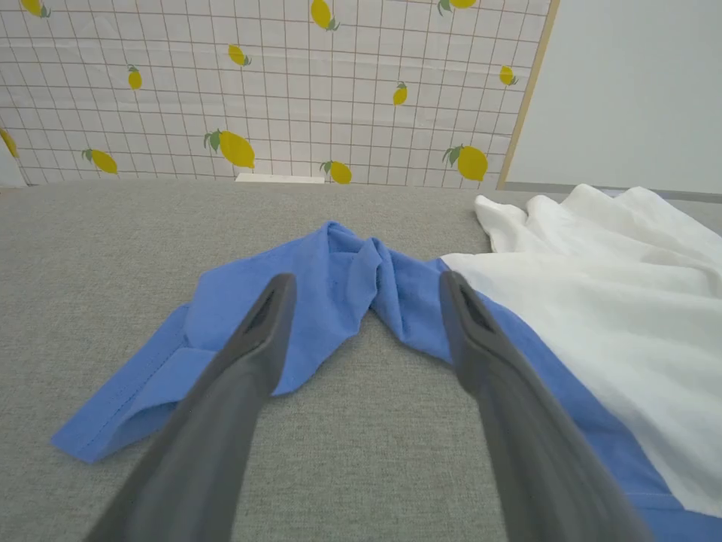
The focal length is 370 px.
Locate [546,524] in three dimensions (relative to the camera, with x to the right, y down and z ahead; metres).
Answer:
(0.028, 0.038, 0.056)

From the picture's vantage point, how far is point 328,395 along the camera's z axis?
21.8 cm

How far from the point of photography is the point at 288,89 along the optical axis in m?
0.823

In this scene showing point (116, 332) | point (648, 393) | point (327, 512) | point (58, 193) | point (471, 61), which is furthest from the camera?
point (471, 61)

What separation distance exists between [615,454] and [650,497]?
24 millimetres

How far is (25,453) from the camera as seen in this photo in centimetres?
17.9

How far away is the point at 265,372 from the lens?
8.4 cm

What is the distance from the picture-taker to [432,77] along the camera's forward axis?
2.676 ft

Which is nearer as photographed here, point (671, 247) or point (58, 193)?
point (671, 247)

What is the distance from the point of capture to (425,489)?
0.186 meters

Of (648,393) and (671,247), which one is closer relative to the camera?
(648,393)

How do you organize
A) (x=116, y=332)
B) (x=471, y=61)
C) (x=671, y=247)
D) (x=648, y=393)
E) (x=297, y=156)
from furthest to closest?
(x=297, y=156) → (x=471, y=61) → (x=671, y=247) → (x=116, y=332) → (x=648, y=393)

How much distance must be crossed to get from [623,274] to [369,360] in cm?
22.0

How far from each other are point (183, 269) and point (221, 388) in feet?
0.808

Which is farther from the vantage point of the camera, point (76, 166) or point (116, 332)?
point (76, 166)

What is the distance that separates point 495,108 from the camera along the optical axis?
2.820 feet

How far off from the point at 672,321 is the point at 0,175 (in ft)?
4.562

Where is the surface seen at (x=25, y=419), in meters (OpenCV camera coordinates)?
(-0.180, 0.080, 0.191)

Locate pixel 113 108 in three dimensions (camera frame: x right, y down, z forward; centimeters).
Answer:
(-58.5, -38.5, 83.7)

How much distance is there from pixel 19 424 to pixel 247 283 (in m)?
0.144

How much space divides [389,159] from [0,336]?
32.81 inches

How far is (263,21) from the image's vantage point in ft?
2.421

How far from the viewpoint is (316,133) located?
890 mm
